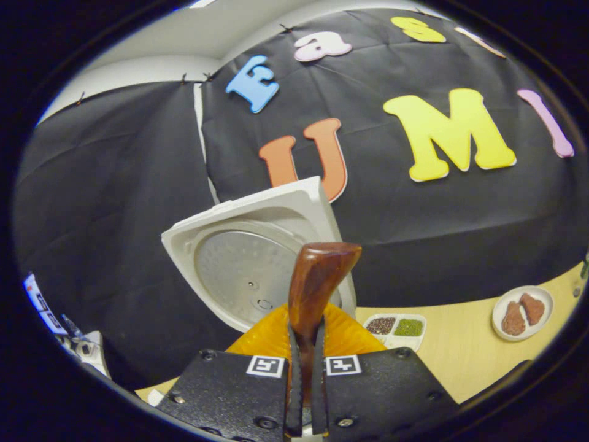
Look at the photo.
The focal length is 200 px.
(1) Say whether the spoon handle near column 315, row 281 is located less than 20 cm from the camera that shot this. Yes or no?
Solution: yes
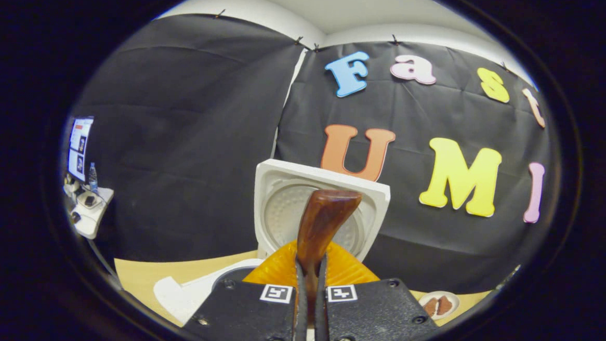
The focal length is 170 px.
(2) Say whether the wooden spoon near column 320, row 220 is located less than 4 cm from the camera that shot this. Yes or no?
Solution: no
